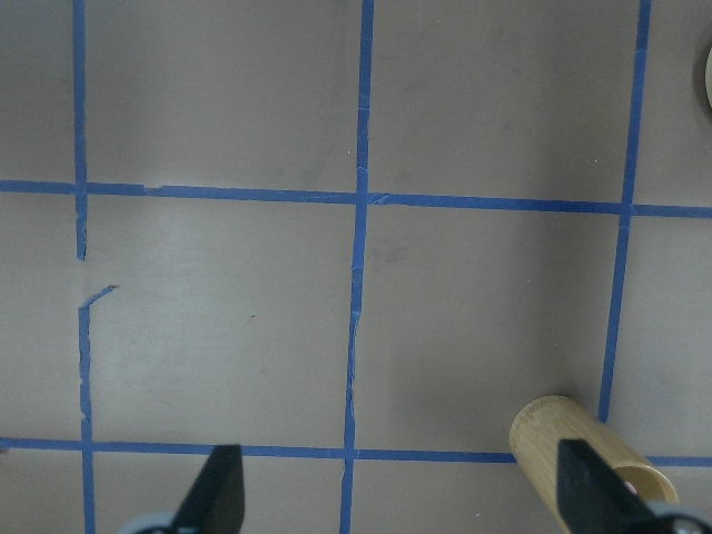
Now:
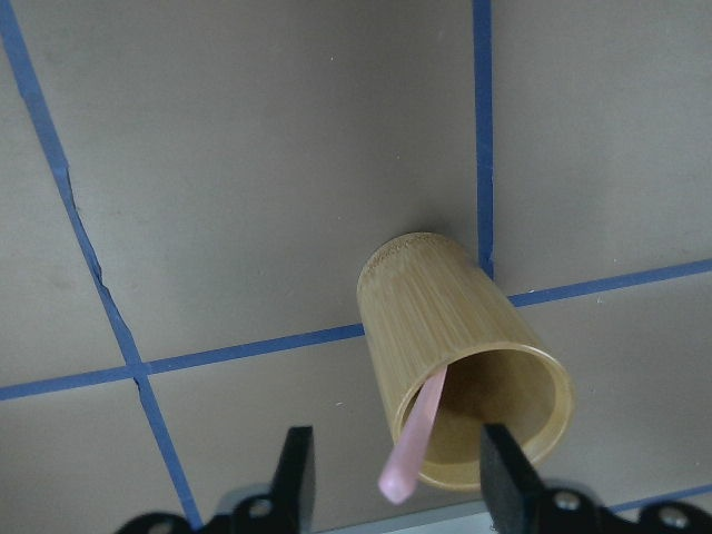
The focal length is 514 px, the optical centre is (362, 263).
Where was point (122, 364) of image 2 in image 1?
[341, 447]
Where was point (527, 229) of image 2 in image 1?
[632, 409]
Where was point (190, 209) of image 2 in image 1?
[421, 351]
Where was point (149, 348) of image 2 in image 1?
[362, 439]
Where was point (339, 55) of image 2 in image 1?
[533, 280]
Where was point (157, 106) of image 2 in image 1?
[423, 289]
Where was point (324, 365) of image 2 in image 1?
[474, 480]
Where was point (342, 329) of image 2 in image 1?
[494, 455]
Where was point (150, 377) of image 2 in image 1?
[355, 461]
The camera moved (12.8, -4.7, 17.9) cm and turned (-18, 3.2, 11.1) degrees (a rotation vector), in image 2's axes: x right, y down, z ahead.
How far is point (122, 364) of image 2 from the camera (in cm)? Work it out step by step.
Match in image 1: (341, 447)
Lens distortion: small
Corrected for the turn = (341, 447) rotated by (18, -3.2, -11.1) degrees = (333, 283)
Disparity in x = 333 − 122 = 211 px
Pixels from centre = 333 − 362 = -29 px
Depth = (focal length × move right − pixels from centre × move ahead) ÷ disparity = (514 × 12.8 − (-29) × 17.9) ÷ 211 = (6579.2 − (-519.1)) ÷ 211 = 7098.3 ÷ 211 = 33.6 cm
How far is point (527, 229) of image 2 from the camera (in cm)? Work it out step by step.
Match in image 1: (632, 409)
Lens distortion: small
Corrected for the turn = (632, 409) rotated by (18, -3.2, -11.1) degrees = (597, 194)
Disparity in x = 597 − 527 = 70 px
Pixels from centre = 597 − 362 = 235 px
Depth = (focal length × move right − pixels from centre × move ahead) ÷ disparity = (514 × 12.8 − 235 × 17.9) ÷ 70 = (6579.2 − 4206.5) ÷ 70 = 2372.7 ÷ 70 = 33.9 cm
